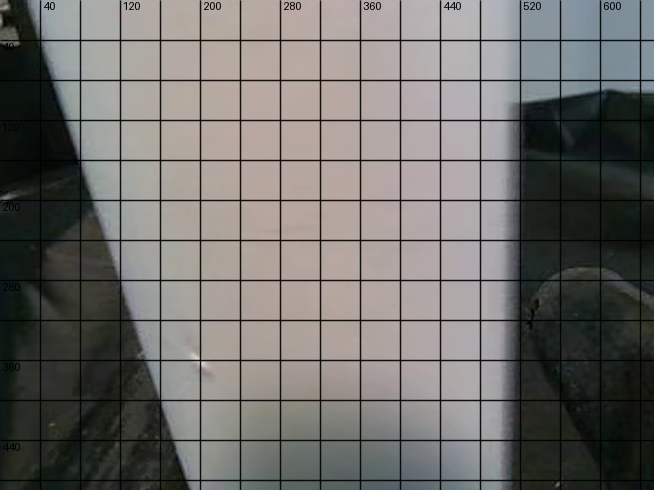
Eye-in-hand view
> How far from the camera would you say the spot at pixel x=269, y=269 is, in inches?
2.2 inches.
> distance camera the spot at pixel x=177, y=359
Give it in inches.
2.4 inches.
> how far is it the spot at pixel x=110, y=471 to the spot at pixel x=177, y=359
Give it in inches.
0.5 inches.
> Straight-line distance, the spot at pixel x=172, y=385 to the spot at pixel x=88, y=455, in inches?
0.4 inches.
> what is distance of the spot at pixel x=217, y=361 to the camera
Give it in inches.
2.3 inches.
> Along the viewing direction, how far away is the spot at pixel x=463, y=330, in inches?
2.4 inches.
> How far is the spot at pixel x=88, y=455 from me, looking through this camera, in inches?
2.5 inches.
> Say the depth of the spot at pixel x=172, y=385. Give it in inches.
2.5 inches.
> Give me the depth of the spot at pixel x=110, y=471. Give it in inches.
2.4 inches.
